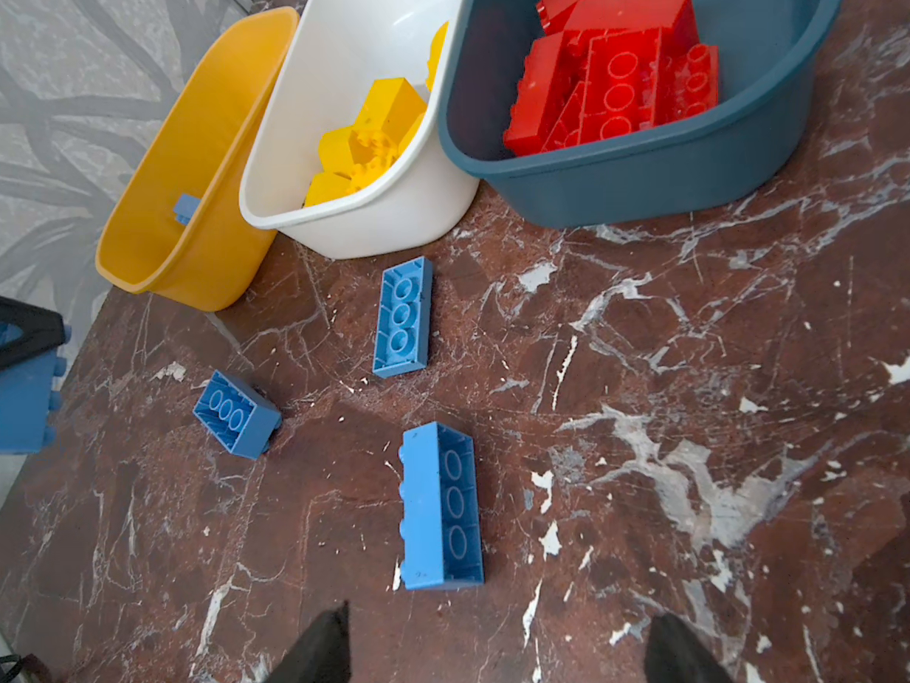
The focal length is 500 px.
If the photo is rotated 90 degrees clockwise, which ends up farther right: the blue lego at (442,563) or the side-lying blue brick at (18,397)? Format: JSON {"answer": "the side-lying blue brick"}
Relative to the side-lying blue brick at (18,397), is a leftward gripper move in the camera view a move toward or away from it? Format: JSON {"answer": "toward"}
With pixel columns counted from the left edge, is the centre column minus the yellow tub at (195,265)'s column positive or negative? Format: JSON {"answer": "positive"}
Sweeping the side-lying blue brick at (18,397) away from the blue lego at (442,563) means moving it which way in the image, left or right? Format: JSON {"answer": "left"}
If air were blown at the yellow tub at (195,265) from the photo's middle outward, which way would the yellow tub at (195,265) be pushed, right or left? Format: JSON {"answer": "left"}
